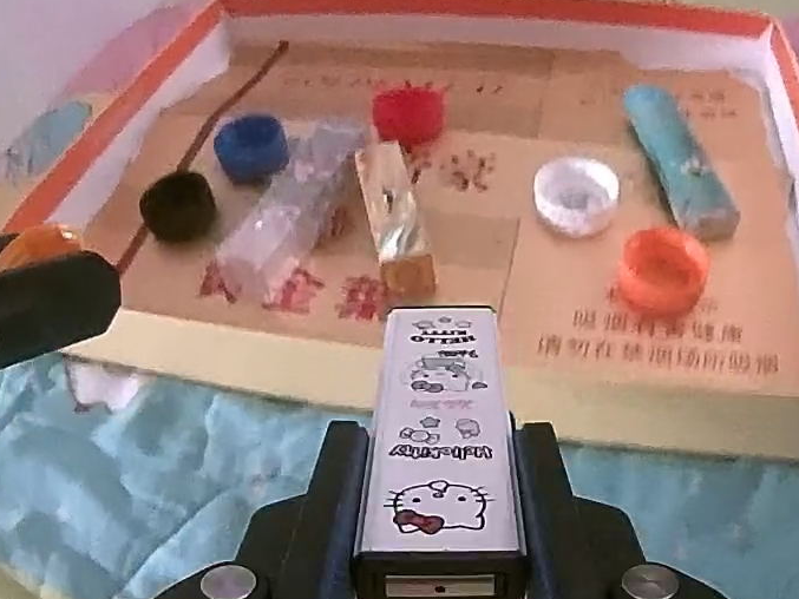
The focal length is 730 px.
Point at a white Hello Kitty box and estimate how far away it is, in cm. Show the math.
Position in the image: (443, 439)
Endpoints: (368, 459), (513, 459)
Size in pixels = 513 − 368 = 145 px
Physical size ≈ 2.3 cm
Distance from the camera = focal length × physical size ÷ size in pixels = 730 × 2.3 ÷ 145 = 11.6 cm
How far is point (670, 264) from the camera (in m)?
0.24
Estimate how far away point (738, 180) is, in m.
0.27
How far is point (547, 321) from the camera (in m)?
0.23
